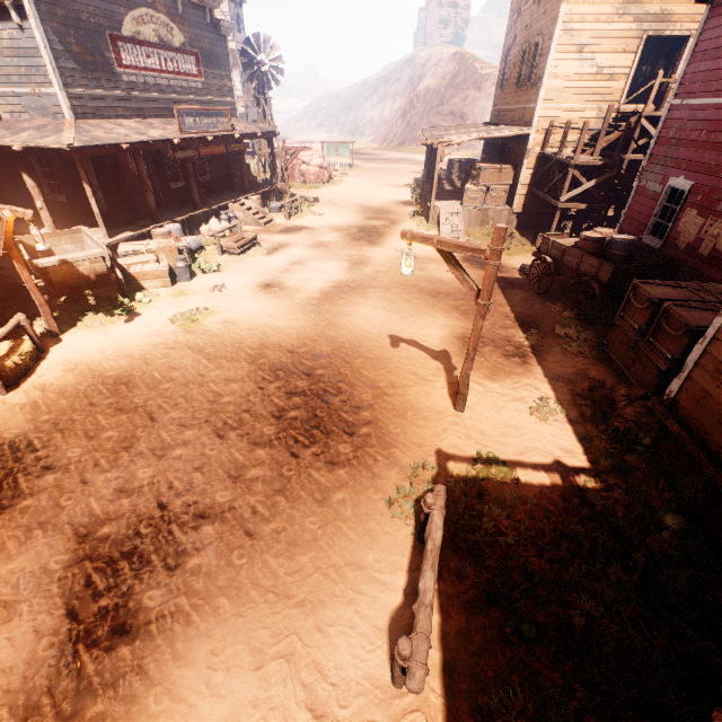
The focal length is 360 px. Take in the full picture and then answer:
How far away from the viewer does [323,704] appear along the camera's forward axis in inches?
136

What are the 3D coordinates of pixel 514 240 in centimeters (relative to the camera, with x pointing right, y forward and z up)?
(671, 1572, 523)

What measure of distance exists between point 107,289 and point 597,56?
19601mm

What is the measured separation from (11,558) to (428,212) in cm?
1868

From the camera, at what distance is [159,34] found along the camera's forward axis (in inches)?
567

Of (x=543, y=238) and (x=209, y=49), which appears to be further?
(x=209, y=49)

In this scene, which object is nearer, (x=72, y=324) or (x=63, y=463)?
(x=63, y=463)

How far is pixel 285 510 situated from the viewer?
201 inches

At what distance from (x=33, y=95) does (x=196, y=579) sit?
16.1m

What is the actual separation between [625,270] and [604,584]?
7.77 m

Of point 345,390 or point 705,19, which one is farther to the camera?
point 705,19

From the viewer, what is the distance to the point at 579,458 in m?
5.97

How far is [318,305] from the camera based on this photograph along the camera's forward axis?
10539 mm

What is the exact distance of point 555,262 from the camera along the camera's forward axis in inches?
426

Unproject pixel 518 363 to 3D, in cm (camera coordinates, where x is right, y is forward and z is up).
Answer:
(359, 823, -6)

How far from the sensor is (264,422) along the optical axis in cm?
655

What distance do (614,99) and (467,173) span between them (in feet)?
22.3

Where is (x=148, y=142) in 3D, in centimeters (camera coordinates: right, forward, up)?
(-731, 1241, 750)

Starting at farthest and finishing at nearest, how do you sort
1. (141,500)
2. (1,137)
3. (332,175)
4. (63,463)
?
(332,175) > (1,137) > (63,463) > (141,500)

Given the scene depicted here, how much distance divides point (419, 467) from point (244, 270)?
32.4 ft

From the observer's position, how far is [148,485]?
540 centimetres

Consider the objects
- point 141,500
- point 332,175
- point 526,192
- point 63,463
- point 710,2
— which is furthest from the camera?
point 332,175

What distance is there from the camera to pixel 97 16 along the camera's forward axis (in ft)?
39.7
